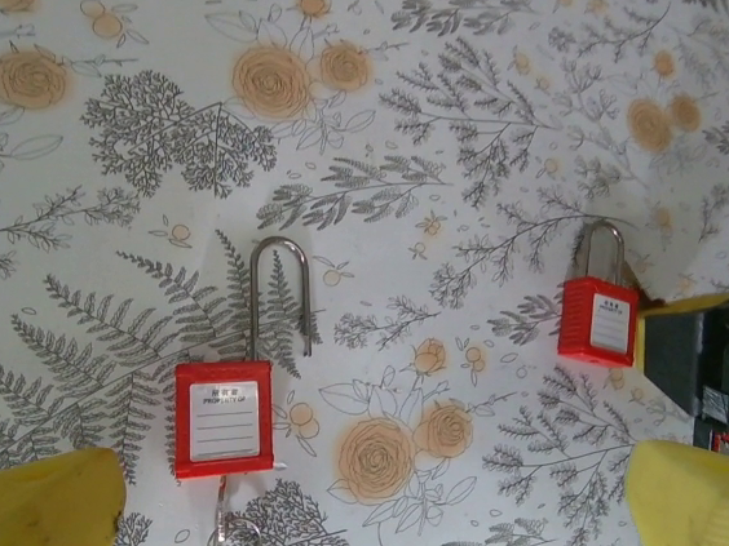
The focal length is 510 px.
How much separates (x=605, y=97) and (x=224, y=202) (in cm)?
26.3

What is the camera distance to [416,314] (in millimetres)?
262

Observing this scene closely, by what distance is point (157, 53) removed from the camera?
0.24 metres

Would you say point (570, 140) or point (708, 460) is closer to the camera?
point (708, 460)

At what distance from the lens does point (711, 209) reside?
356 millimetres

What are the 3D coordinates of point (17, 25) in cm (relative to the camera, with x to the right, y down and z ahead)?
(-15.1, -10.8, 22.0)

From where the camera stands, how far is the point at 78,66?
0.741 ft

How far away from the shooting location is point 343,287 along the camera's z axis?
9.87 inches

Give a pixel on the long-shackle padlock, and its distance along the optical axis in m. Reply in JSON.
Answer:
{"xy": [222, 417], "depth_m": 0.201}

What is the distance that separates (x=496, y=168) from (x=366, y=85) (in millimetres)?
89

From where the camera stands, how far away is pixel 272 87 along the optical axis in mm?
257

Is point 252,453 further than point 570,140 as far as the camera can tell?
No

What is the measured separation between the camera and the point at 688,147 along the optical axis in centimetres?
35.9

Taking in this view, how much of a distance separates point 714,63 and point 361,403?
378 mm

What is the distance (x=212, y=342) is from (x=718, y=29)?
44.4cm

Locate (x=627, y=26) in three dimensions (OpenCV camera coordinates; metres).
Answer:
(0.187, -0.175, 0.358)

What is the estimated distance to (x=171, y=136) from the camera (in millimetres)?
235

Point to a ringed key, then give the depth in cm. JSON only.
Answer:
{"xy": [233, 537], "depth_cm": 21.3}

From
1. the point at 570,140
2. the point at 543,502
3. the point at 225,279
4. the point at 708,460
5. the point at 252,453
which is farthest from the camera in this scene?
the point at 570,140
